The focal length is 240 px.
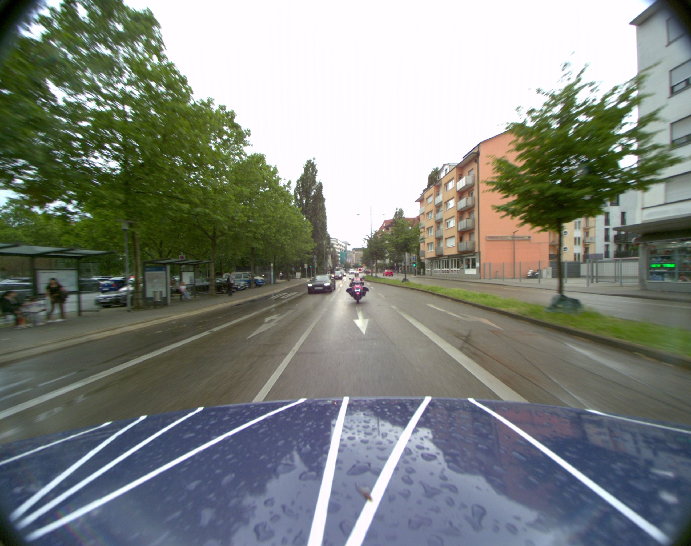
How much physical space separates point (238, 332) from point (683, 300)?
19676 millimetres

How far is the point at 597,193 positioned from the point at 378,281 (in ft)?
75.3

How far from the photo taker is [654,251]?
48.3 feet

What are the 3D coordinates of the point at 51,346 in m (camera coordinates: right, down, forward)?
(-7.28, 1.75, 5.98)

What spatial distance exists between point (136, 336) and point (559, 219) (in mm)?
12586

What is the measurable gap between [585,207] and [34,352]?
13.6 metres

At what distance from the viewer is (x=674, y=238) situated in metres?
12.9

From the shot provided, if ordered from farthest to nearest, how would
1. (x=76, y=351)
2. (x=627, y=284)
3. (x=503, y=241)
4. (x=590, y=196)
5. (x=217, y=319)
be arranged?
1. (x=503, y=241)
2. (x=627, y=284)
3. (x=217, y=319)
4. (x=76, y=351)
5. (x=590, y=196)

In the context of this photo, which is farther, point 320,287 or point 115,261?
point 115,261

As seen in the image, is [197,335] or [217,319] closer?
[197,335]

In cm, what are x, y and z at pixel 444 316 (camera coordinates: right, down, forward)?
(332, 140, 829)

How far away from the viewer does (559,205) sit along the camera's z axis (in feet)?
20.3

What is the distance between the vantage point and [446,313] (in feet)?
28.7

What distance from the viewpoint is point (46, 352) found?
5.74 meters

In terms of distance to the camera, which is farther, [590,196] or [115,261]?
[115,261]

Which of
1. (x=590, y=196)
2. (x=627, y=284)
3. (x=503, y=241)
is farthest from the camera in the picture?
(x=503, y=241)

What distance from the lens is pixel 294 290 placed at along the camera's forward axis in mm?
24310

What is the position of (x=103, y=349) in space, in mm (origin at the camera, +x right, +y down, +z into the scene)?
(-6256, 1885, 6229)

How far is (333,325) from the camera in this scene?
7804 mm

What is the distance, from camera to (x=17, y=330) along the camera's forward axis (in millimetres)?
8072

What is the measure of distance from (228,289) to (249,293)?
2459 millimetres

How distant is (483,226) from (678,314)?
974 inches

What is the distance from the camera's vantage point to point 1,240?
39922 millimetres
